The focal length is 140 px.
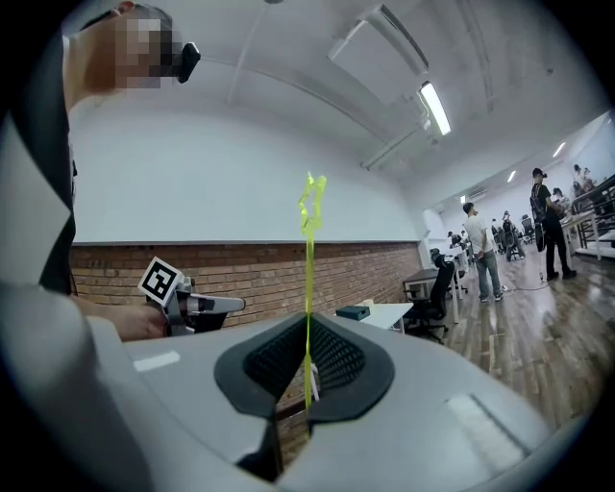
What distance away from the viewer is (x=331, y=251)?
148.0 centimetres

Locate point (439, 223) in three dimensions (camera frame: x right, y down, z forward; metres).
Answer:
(4.165, -0.630, 3.723)

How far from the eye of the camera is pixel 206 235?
2.625 feet

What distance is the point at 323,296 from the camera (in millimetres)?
1269

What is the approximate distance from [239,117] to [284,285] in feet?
5.831

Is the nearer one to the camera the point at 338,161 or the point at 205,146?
the point at 205,146

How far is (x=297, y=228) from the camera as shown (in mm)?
1175

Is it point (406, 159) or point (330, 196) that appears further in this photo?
point (406, 159)

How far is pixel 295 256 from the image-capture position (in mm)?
1247

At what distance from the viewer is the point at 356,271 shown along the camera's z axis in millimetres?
1605

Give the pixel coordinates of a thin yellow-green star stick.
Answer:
[309,280]

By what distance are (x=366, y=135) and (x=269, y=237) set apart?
7.764 ft

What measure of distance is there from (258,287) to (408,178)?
3957 mm

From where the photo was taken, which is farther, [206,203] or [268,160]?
[268,160]

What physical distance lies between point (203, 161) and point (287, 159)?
2.615 ft

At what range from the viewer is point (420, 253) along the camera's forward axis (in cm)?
297.5

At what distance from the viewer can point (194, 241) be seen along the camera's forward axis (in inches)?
29.92

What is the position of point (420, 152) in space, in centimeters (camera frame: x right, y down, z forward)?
(236.1, -193.8, 235.1)
